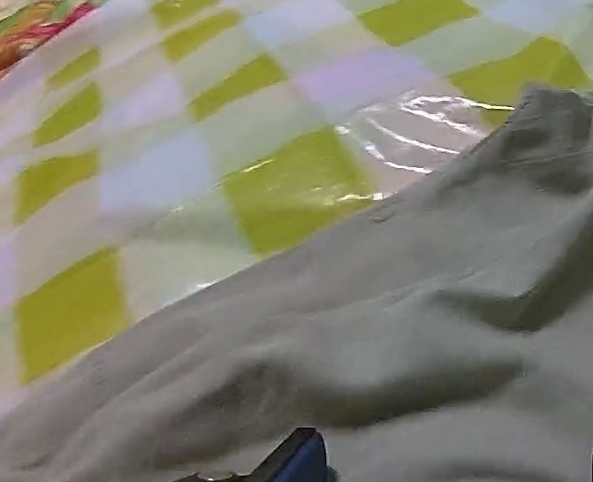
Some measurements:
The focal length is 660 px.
Measured point to point, the glossy yellow-green checked cover seen at [362, 29] and the surface at [534, 373] are 25.3 cm apart.
In this photo, of the glossy yellow-green checked cover seen at [362, 29] and the surface at [534, 373], the more distant one is the glossy yellow-green checked cover seen at [362, 29].
From the lens, the surface at [8, 44] is about 64.2 cm away.
From the viewpoint of this photo, the surface at [329, 396] is 17.1 cm away.
